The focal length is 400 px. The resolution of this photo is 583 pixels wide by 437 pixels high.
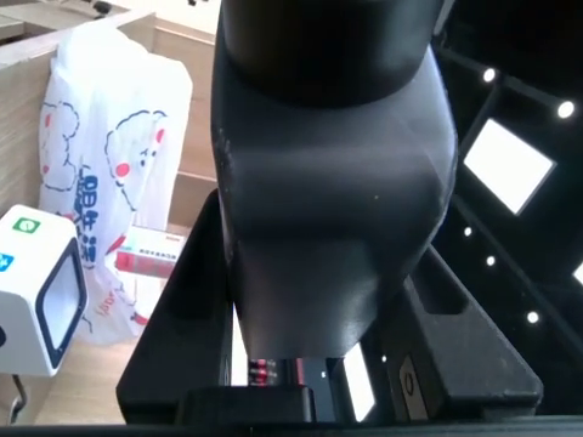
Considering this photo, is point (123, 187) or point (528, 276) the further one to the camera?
point (528, 276)

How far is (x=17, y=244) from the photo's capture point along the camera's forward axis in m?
0.293

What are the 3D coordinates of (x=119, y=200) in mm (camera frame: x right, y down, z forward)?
(-167, -17, 377)

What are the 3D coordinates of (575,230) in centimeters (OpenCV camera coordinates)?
(202.8, 8.3, 298.5)

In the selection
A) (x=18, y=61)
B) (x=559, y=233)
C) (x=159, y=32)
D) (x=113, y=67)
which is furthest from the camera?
(x=559, y=233)

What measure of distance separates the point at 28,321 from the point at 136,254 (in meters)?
0.164

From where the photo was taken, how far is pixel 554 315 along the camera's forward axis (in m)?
2.983

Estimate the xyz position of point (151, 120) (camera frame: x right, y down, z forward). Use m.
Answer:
(-0.129, -0.090, 0.357)

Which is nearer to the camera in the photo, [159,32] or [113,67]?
[113,67]

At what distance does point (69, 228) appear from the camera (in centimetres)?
33.5

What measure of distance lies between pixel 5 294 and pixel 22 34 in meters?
0.361

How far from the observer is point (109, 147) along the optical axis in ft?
1.153

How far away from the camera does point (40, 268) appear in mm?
291

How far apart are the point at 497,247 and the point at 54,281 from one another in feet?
12.461

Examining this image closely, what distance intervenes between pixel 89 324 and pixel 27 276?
19.1 centimetres

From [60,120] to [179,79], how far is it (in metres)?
0.119

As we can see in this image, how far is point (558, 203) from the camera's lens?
10.300 ft

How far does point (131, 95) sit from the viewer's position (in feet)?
1.138

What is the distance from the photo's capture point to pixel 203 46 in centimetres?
80.9

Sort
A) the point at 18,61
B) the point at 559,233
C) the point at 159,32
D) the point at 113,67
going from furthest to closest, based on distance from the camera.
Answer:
the point at 559,233
the point at 159,32
the point at 113,67
the point at 18,61

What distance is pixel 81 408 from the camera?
21.70 inches

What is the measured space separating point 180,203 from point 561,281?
9.989 ft
